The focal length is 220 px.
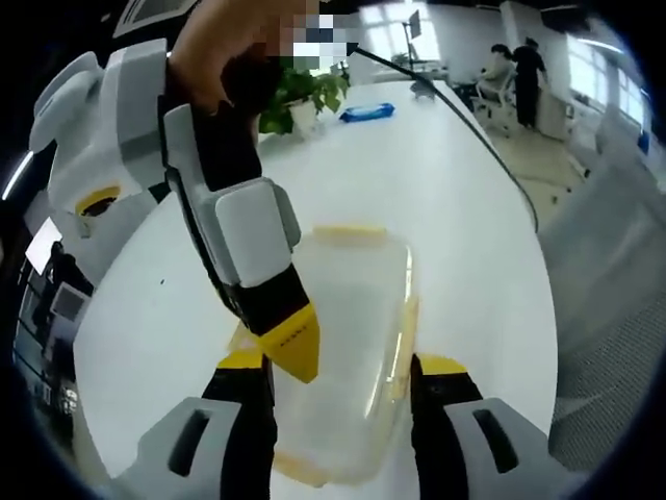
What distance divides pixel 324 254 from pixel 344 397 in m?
0.17

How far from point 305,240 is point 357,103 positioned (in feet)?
2.85

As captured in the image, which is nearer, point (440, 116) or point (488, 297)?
point (488, 297)

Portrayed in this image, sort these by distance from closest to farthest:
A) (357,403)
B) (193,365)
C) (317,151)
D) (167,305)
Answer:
(357,403) → (193,365) → (167,305) → (317,151)

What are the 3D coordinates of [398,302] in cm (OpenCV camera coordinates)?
(5.6, 5.0, 20.3)

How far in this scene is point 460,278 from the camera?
20.1 centimetres

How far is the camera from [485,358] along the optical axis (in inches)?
5.59

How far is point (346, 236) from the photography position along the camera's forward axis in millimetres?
280

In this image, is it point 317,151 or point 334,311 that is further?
point 317,151

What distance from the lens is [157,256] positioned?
0.40m

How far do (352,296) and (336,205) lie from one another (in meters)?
0.16

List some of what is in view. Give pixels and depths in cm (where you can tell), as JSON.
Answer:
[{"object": "stiffer yellow latches", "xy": [401, 344], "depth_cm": 17.5}, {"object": "clear food container", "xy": [350, 344]}]

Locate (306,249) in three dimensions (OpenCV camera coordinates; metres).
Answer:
(-0.043, -0.001, 0.282)

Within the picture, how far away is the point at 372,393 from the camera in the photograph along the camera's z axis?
0.15 m

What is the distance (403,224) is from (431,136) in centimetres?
32.1

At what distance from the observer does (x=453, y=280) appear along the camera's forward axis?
7.95 inches

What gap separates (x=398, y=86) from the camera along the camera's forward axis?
1086 mm

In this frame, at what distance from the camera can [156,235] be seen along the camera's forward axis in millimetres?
483
